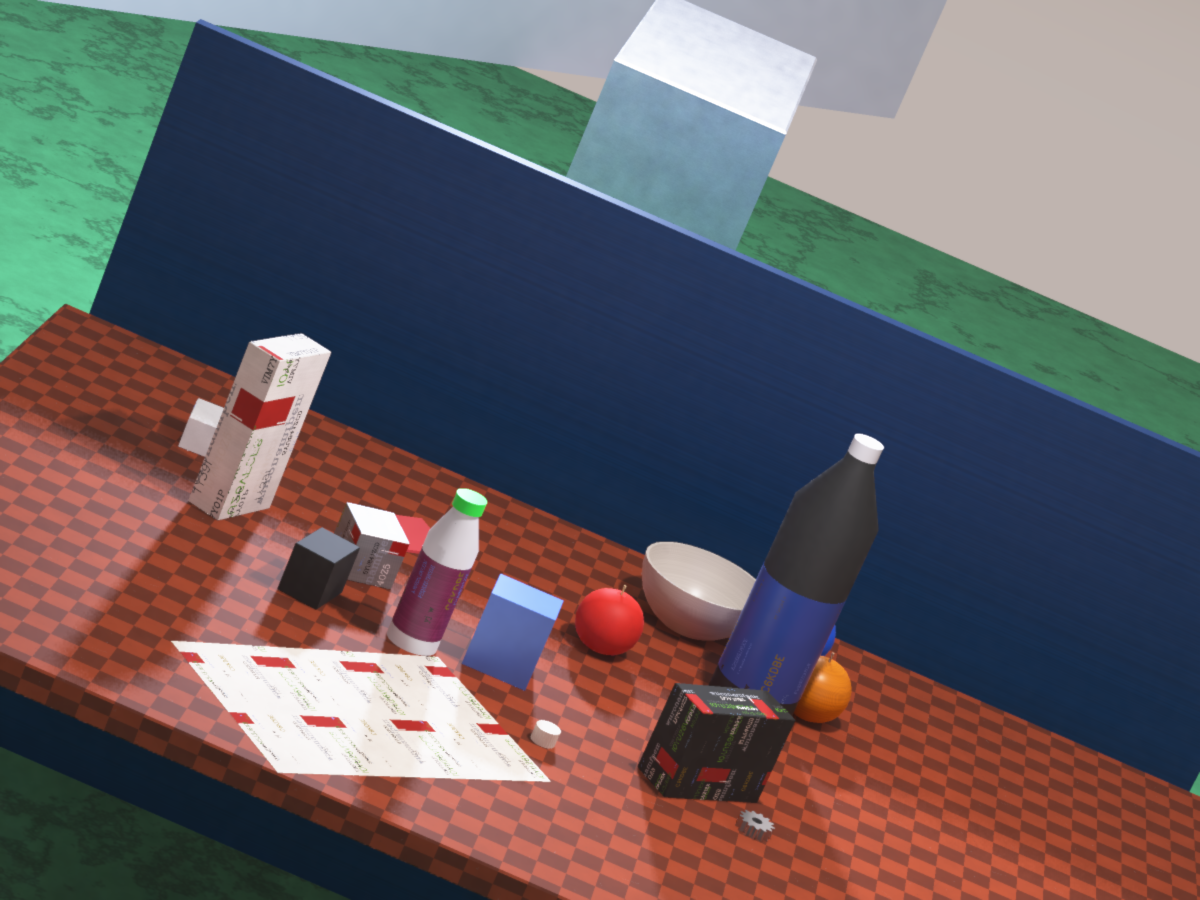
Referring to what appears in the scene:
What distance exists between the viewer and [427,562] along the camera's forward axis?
3225mm

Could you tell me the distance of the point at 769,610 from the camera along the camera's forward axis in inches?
131.76

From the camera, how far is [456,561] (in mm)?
3218

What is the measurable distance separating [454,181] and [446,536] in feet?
2.40

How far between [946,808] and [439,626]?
1.807ft

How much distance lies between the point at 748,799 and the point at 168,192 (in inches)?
43.14

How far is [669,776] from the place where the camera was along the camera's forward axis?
317.7 cm

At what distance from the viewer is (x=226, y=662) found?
308.1cm

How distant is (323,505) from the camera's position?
11.439ft

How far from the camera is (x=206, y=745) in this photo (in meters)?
2.93

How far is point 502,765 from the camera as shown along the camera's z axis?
3.11 metres

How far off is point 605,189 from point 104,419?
2.19 metres

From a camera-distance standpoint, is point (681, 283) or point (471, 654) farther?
point (681, 283)

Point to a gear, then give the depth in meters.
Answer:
(754,825), 3.175 meters

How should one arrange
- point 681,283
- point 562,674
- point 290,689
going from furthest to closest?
point 681,283 → point 562,674 → point 290,689

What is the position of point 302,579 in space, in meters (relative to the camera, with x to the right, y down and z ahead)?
(-0.280, 0.122, 3.251)

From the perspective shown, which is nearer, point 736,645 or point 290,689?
point 290,689

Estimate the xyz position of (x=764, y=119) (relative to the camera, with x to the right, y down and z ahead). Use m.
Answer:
(0.262, -0.527, 5.512)

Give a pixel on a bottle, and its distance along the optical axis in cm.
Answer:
[805, 580], 332.6 cm
